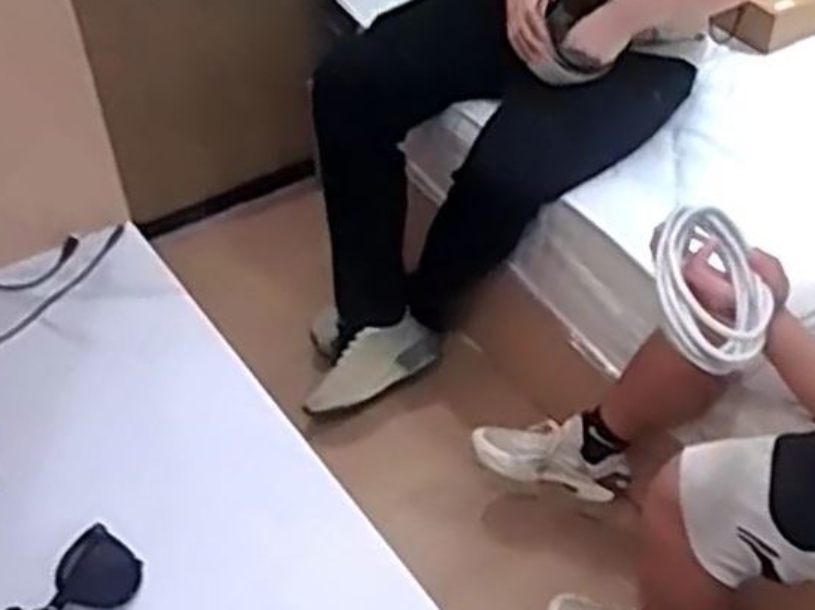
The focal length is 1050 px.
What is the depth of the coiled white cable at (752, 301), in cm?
98.3
